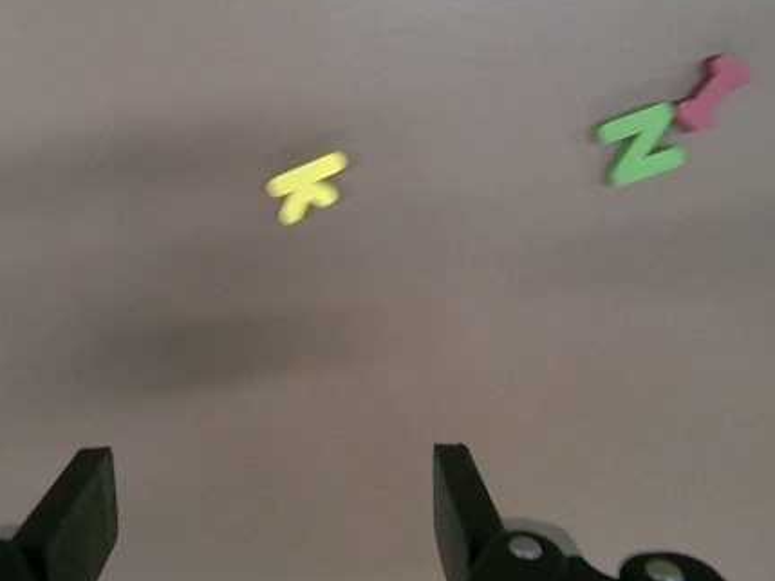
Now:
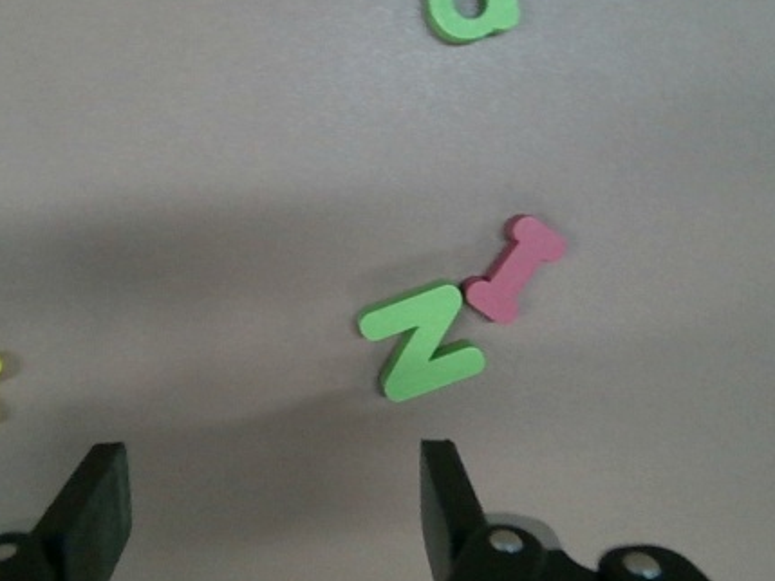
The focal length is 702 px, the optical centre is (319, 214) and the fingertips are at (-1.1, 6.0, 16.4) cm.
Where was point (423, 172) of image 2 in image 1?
[649, 23]
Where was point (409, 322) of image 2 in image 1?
[631, 130]
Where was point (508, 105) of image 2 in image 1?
out of view
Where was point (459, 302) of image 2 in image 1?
[668, 116]
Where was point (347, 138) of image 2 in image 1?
out of view
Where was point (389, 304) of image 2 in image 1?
[621, 117]
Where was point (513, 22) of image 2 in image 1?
out of view
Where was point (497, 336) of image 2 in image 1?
[694, 141]
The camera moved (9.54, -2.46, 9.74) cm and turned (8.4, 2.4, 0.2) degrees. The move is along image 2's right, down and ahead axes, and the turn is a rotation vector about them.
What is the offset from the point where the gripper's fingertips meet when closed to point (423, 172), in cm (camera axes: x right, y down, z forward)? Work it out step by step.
In image 1: (649, 23)
Lens distortion: small
Corrected for the turn = (649, 23) rotated by (-8.4, -2.4, -0.2) degrees = (605, 131)
Disparity in x = 605 − 423 = 182 px
Pixels from centre = 605 − 319 = 286 px
Depth = (focal length × move right − pixels from centre × move ahead) ÷ disparity = (702 × 9.54 − 286 × 9.74) ÷ 182 = (6697.08 − 2785.64) ÷ 182 = 3911.44 ÷ 182 = 21.5 cm
Right of the camera = (x − centre x) × depth ÷ focal length = (423 − 319) × 21.5 ÷ 702 = 3.2 cm
Down from the camera = (y − centre y) × depth ÷ focal length = (172 − 214) × 21.5 ÷ 702 = -1.3 cm
Offset = (right, down, depth) − fingertips = (3.2, -1.3, 21.5) − (-1.1, 6.0, 16.4) = (4.3, -7.3, 5.1) cm
Would closing now pinch that exact spot? no
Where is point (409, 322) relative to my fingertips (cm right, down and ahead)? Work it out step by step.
In image 1: (631, 130)
Lens distortion: small
Corrected for the turn = (631, 130) rotated by (-8.4, -2.4, -0.2) degrees = (594, 233)
Disparity in x = 594 − 409 = 185 px
Pixels from centre = 594 − 319 = 275 px
Depth = (focal length × move right − pixels from centre × move ahead) ÷ disparity = (702 × 9.54 − 275 × 9.74) ÷ 185 = (6697.08 − 2678.5) ÷ 185 = 4018.58 ÷ 185 = 21.7 cm
Right of the camera = (x − centre x) × depth ÷ focal length = (409 − 319) × 21.7 ÷ 702 = 2.8 cm
Down from the camera = (y − centre y) × depth ÷ focal length = (322 − 214) × 21.7 ÷ 702 = 3.3 cm
Offset = (right, down, depth) − fingertips = (2.8, 3.3, 21.7) − (-1.1, 6.0, 16.4) = (3.9, -2.7, 5.3) cm
Would closing now pinch that exact spot? no
